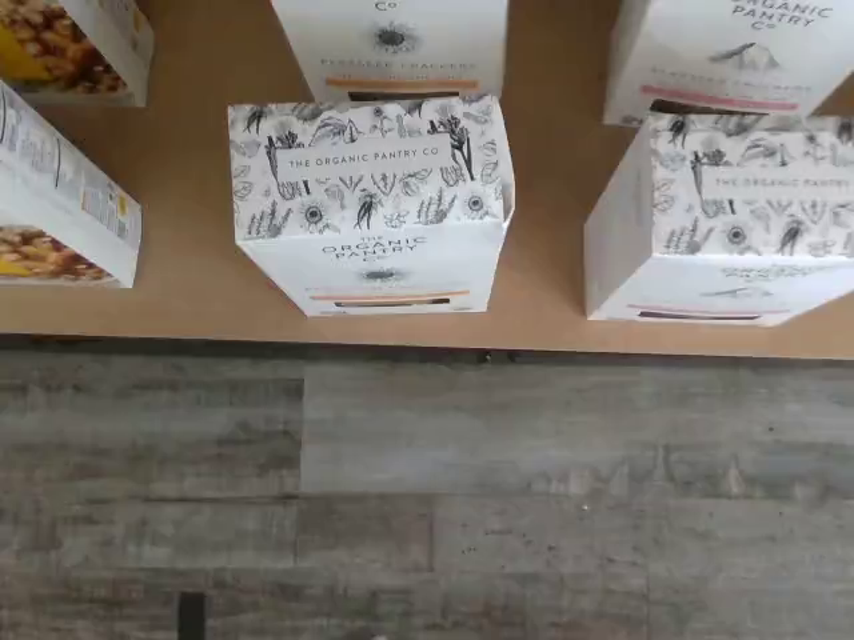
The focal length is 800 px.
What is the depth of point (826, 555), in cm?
56.6
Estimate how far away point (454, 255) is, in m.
0.39
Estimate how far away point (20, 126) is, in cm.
38.5
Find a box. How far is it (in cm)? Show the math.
Pixel: (375, 207)
Edge pixels: (236, 213), (513, 202)
Apparent span = √((513 − 236)² + (213 − 202)²) = 277 px
Physical span ≈ 12.2 cm
Distance = focal length × physical span / apparent span = 800 × 12.2 / 277 = 35.2 cm
